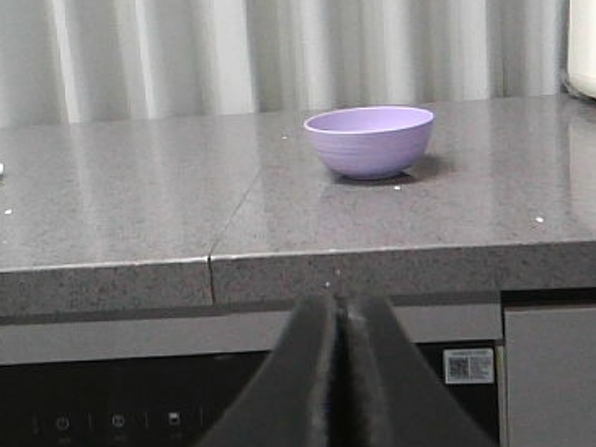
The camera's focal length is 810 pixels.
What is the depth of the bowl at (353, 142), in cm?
80.3
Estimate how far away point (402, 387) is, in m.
0.087
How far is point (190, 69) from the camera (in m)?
1.272
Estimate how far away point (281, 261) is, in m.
0.624
